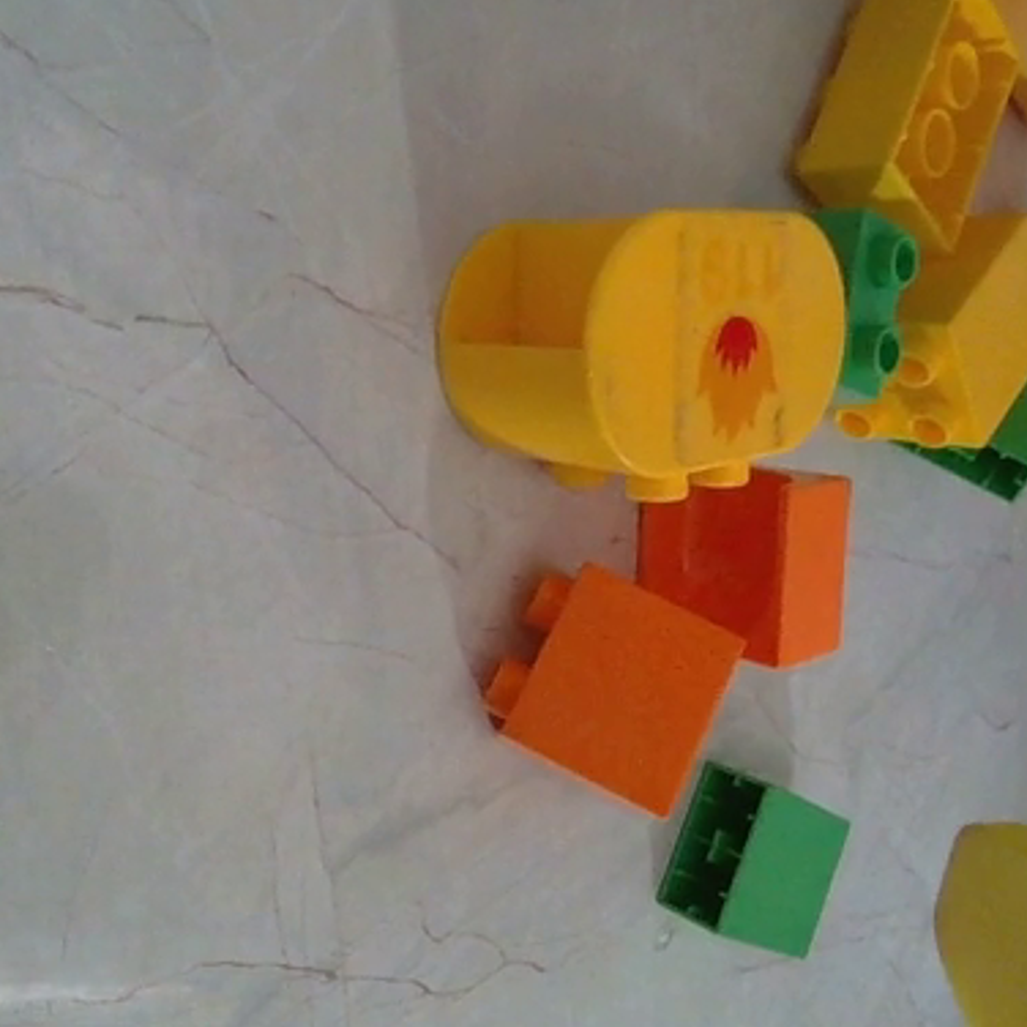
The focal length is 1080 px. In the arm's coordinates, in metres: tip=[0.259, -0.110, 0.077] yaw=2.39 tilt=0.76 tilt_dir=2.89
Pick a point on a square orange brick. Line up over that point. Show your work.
Square orange brick: pixel (626, 678)
Going straight down, the gripper lands at: (98, 710)
Gap right in the picture ≈ 0.078 m
Gap up in the picture ≈ -0.006 m (measured parallel to the ground, though from here the point appears above the landing spot)
Picture right, in the arm's axes = (cos(yaw), sin(yaw)) = (cos(2.39), sin(2.39)) = (-0.731, 0.683)
Picture up, in the arm's axes = (-sin(yaw), cos(yaw)) = (-0.683, -0.731)
Move = gap right × picture right + gap up × picture up = 0.078 × (-0.731, 0.683) + (-0.006) × (-0.683, -0.731) = (-0.053, 0.058) m
Goal = tip + move = (0.259, -0.110) + (-0.053, 0.058) = (0.206, -0.052) m
Length of the move = √((-0.053)² + 0.058²) = 0.079 m
Already lined up (within 0.02 m)? 0.079 ≥ 0.02, so no
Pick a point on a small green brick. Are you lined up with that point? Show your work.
Small green brick: pixel (757, 859)
Going straight down, the gripper lands at: (98, 710)
Gap right in the picture ≈ 0.130 m
Gap up in the picture ≈ -0.055 m
Picture right, in the arm's axes = (cos(yaw), sin(yaw)) = (cos(2.39), sin(2.39)) = (-0.731, 0.683)
Picture up, in the arm's axes = (-sin(yaw), cos(yaw)) = (-0.683, -0.731)
Move = gap right × picture right + gap up × picture up = 0.130 × (-0.731, 0.683) + (-0.055) × (-0.683, -0.731) = (-0.057, 0.129) m
Goal = tip + move = (0.259, -0.110) + (-0.057, 0.129) = (0.202, 0.019) m
Length of the move = √((-0.057)² + 0.129²) = 0.141 m
Lined up (within 0.02 m)? 0.141 ≥ 0.02, so no
